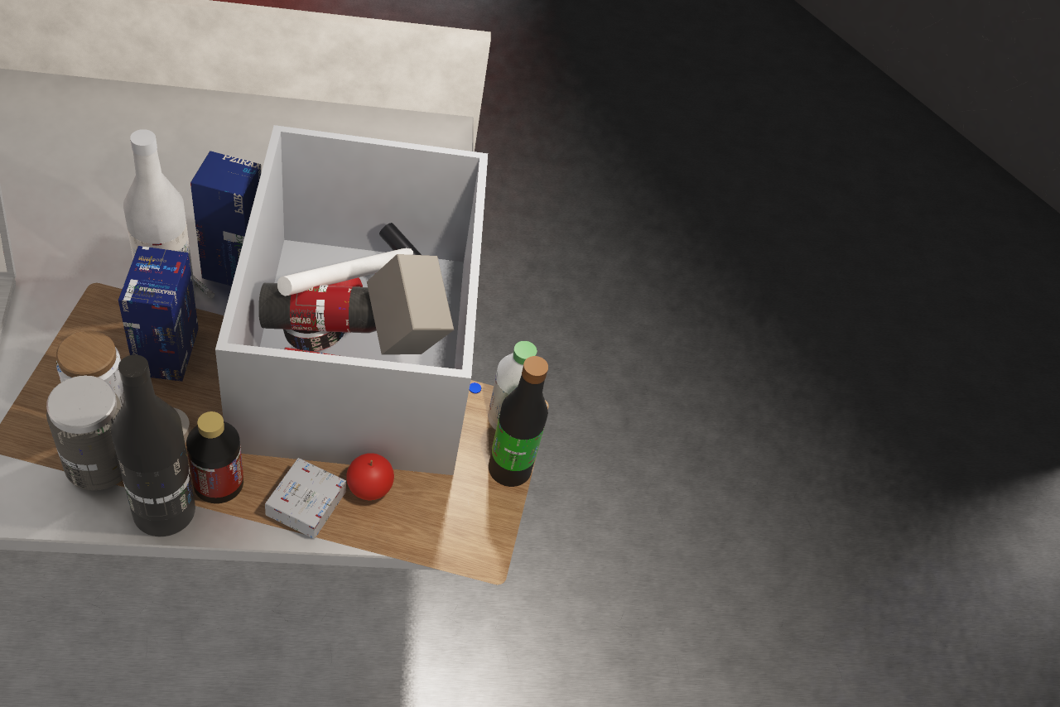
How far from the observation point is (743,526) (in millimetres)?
2345

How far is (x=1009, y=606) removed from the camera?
2323mm

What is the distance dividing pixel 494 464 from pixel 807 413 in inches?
50.86

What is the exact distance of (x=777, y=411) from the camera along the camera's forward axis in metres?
2.55

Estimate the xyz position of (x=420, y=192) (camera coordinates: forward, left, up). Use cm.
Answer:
(161.3, 16.0, 23.5)

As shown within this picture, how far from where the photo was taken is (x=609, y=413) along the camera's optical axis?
2475 mm

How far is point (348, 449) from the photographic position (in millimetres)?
1445

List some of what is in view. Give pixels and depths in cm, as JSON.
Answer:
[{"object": "block", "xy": [409, 305], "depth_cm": 133.2}, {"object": "box", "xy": [223, 212], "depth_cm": 151.2}]

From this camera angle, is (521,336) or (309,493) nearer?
(309,493)

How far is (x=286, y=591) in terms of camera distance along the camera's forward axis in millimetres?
2101

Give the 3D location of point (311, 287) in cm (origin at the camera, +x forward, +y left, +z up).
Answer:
(142.6, 28.2, 8.5)

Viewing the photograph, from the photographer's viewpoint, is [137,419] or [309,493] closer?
[137,419]

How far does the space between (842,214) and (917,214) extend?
0.23 m

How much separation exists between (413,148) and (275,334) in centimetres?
33.1

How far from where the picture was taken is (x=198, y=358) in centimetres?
154.2

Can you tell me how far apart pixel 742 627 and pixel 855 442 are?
57.7cm

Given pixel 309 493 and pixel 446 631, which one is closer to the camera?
pixel 309 493

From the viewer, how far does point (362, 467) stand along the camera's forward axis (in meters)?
1.41
